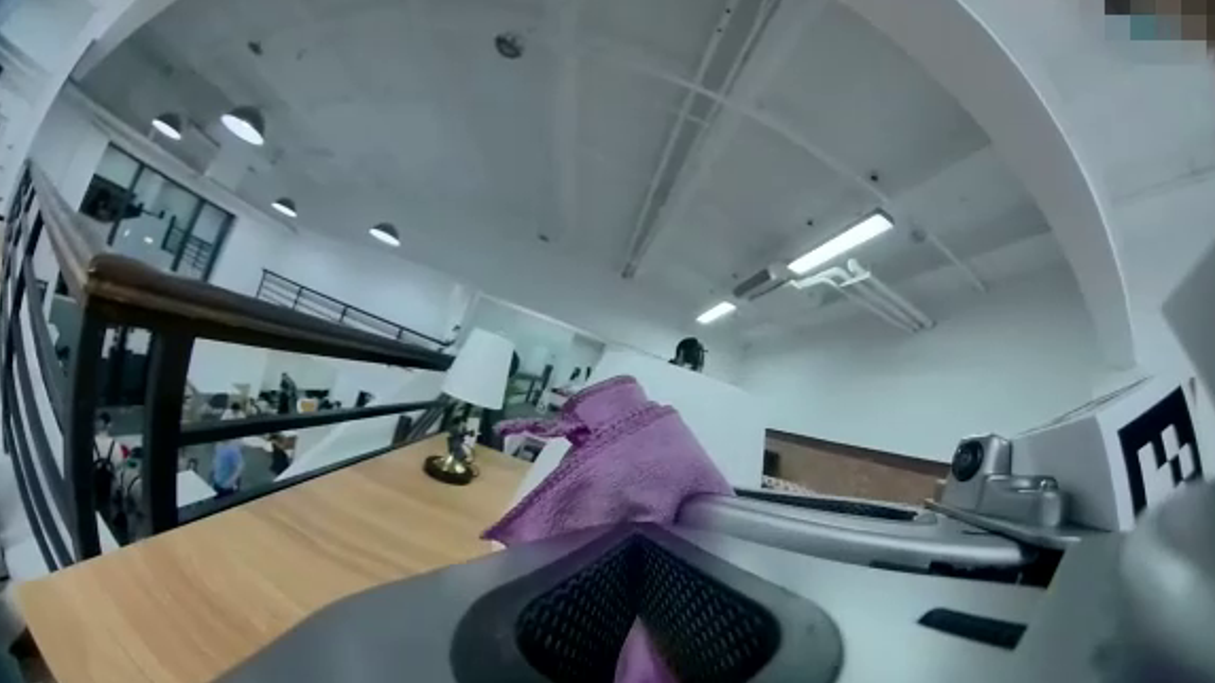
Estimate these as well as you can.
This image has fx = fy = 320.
the shade near (478, 378) real width (cm): 13
farther of the purple cloth near (632, 463) and the shade near (478, 378): shade
